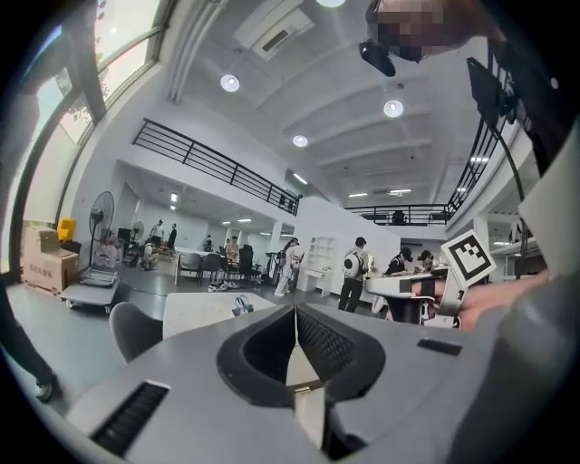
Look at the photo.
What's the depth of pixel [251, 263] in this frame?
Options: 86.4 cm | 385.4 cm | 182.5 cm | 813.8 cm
385.4 cm
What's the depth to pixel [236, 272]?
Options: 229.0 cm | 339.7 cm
339.7 cm
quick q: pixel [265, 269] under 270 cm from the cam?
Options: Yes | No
No
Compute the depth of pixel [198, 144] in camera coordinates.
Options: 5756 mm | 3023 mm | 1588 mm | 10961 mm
3023 mm
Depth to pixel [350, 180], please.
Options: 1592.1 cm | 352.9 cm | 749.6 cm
749.6 cm
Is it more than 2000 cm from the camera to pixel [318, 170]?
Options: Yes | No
No
